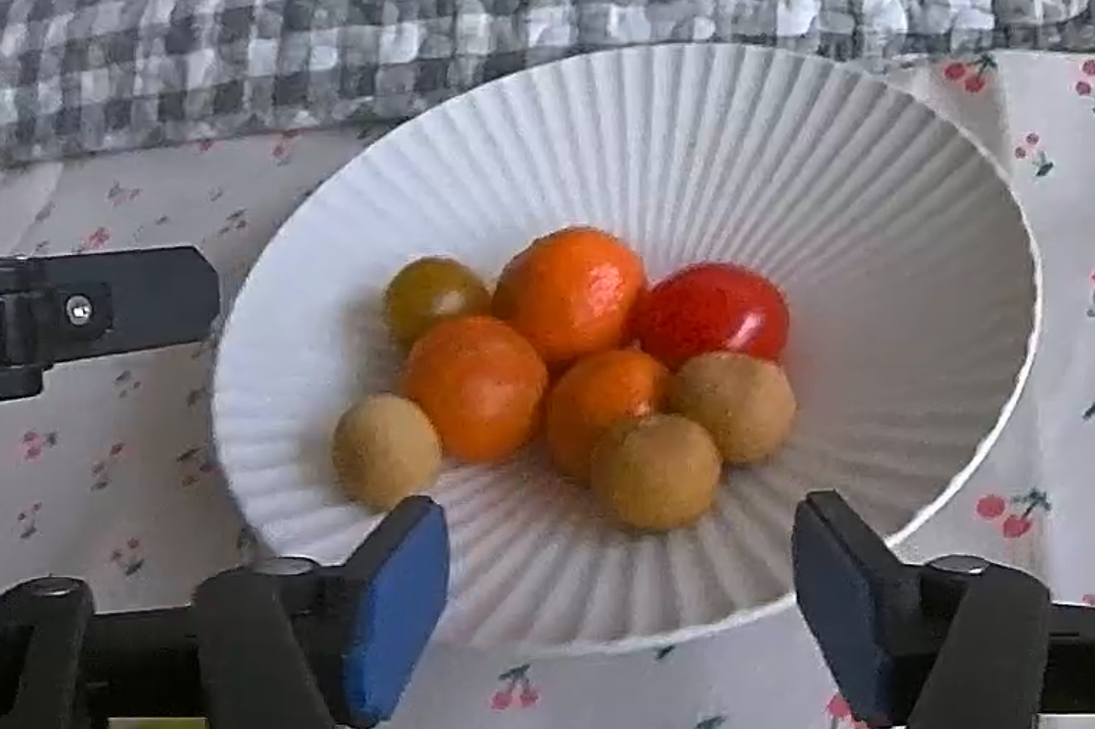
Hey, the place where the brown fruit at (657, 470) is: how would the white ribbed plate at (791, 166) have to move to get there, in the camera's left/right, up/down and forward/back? left by 43 millimeters; down by 72 millimeters; back by 90 millimeters
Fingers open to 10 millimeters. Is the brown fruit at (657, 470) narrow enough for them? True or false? false
